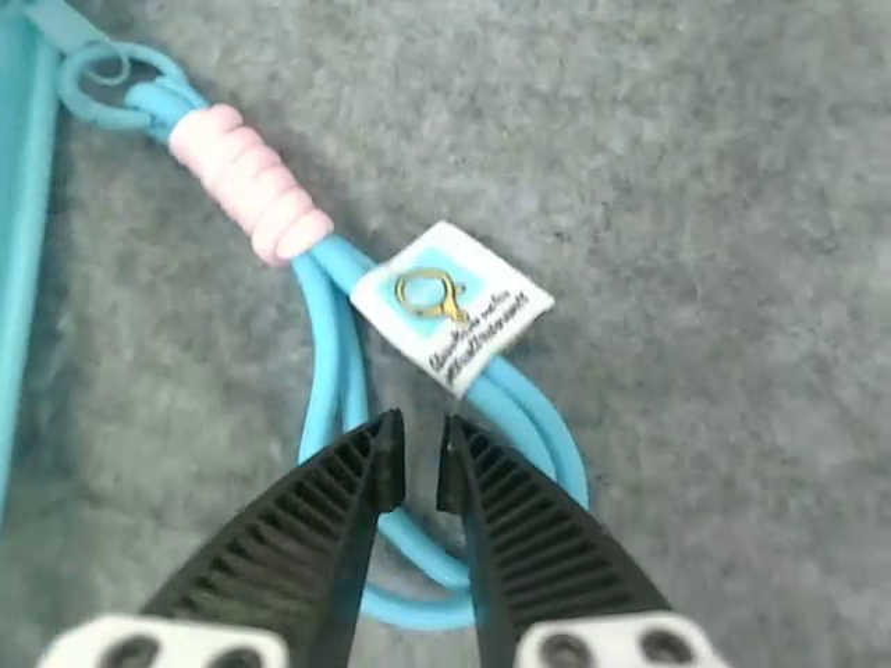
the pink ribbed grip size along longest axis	3.6 centimetres
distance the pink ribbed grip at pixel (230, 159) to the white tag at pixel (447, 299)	5.2 centimetres
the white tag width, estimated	2.9 centimetres
